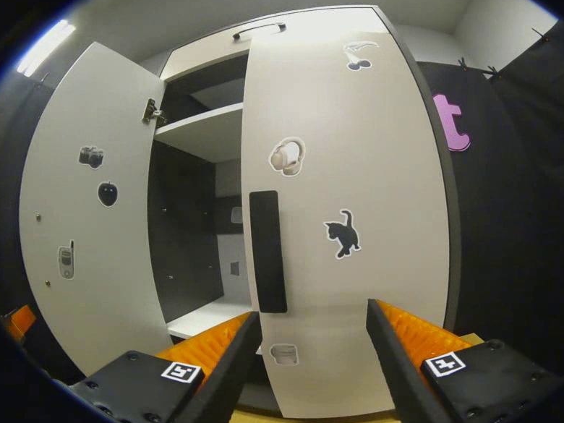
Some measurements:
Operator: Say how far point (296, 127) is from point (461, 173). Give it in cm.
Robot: About 68.8 cm
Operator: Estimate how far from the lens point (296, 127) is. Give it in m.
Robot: About 0.282 m
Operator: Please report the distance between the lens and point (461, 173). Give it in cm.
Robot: About 61.5 cm
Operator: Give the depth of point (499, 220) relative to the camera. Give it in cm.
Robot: About 54.9 cm
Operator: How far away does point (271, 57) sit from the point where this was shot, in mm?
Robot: About 313 mm
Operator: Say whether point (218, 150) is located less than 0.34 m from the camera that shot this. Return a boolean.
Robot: False
